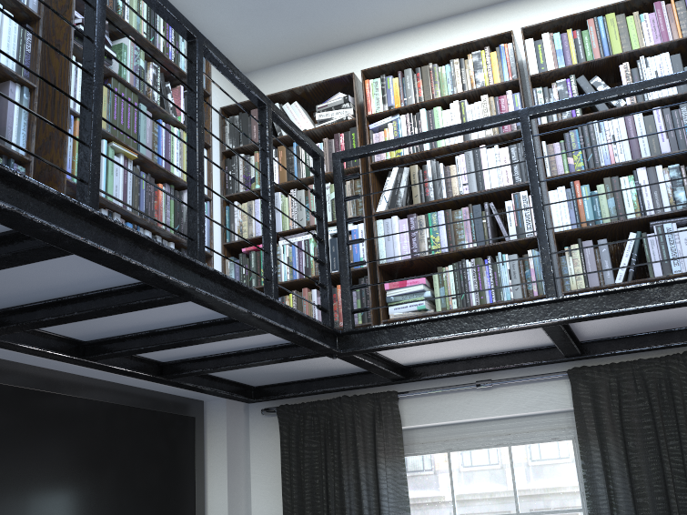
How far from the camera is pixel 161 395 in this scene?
3952 millimetres

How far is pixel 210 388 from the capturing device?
4012 millimetres

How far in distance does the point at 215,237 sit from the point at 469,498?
194cm

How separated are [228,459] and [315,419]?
492 millimetres

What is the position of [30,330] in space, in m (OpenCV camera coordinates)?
(-1.14, 0.27, 2.97)

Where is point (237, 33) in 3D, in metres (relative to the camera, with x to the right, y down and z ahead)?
(-0.62, -1.32, 4.75)

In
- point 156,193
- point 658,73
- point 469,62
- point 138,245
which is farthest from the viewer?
point 469,62

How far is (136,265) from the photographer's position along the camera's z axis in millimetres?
2112

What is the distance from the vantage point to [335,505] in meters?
4.05

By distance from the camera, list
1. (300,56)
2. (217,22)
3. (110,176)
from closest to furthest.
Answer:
(110,176) < (217,22) < (300,56)

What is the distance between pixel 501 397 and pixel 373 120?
5.39 ft

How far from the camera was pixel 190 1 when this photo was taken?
4.44m

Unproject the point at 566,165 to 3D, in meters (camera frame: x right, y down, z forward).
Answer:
(1.10, -0.45, 3.93)

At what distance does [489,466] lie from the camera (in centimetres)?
408

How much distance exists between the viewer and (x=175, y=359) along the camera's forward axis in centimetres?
364

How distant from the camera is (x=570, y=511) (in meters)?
3.86

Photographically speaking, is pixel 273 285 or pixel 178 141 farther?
pixel 178 141

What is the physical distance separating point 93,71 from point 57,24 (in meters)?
1.21

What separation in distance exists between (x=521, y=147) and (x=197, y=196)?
2078 millimetres

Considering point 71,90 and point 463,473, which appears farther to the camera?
point 463,473

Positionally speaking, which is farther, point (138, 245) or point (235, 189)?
point (235, 189)

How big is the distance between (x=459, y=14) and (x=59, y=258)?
318 cm

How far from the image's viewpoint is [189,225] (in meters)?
2.49
